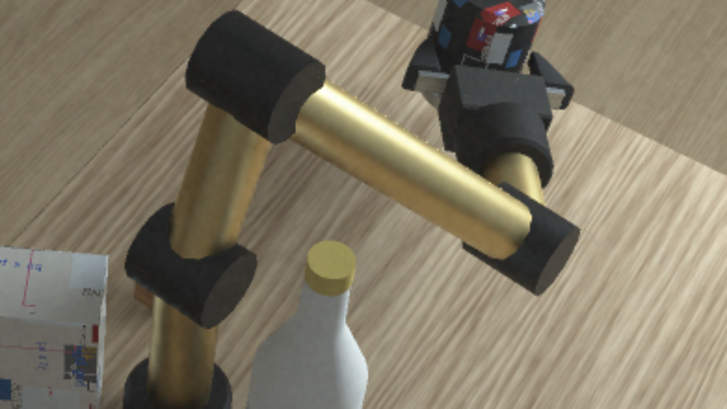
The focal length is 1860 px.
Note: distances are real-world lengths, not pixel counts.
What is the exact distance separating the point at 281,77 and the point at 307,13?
22.33 inches

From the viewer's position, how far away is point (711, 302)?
1.55 metres

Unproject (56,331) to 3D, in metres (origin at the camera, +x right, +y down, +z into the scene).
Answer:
(-0.206, 0.086, 1.260)

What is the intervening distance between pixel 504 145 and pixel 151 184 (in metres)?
0.32

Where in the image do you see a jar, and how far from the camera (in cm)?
[486,19], 148.5 cm

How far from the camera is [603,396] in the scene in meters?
1.47

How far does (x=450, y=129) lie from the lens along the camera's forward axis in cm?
146.0

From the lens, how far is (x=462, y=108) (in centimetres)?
144.2

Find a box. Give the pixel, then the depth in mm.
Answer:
(25, 346), 1273 mm

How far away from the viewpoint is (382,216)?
1559 millimetres

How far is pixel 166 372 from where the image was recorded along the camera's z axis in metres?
1.32

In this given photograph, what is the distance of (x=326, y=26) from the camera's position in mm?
1700

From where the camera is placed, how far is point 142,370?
1.38 m

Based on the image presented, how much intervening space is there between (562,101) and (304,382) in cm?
44.5

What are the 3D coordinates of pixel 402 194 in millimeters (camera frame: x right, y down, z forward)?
(27, -7, 1272)
